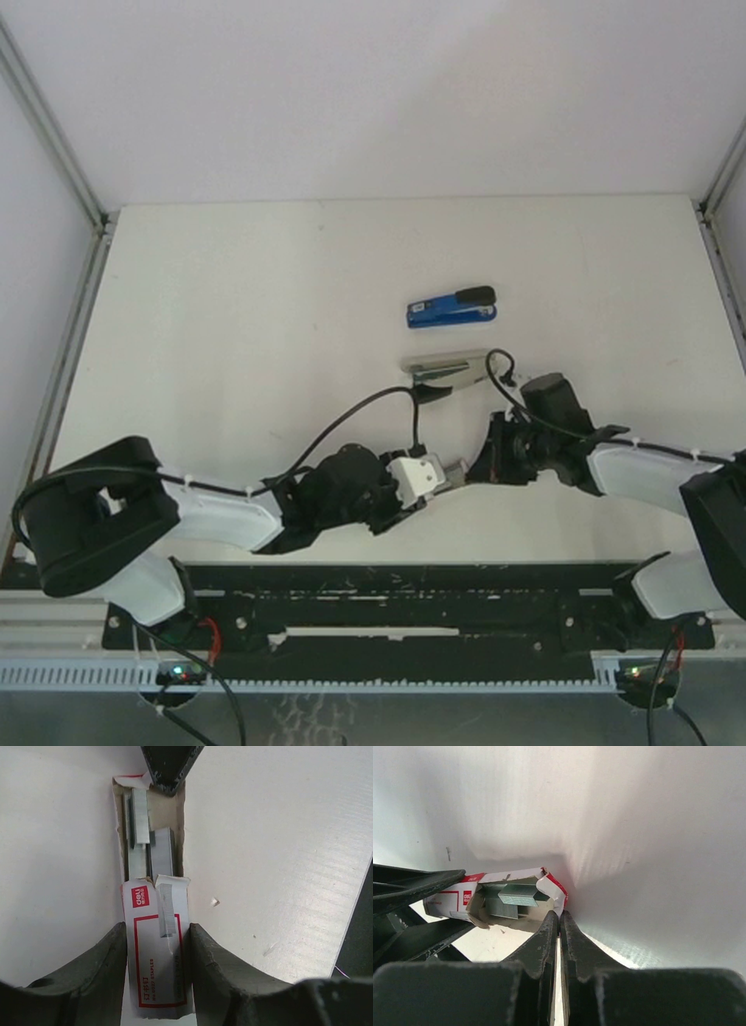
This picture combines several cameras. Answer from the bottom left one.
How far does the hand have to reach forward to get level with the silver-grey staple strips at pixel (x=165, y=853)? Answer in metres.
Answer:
Roughly 0.038 m
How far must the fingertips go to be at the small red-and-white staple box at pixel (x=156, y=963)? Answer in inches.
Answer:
Roughly 0.9 in
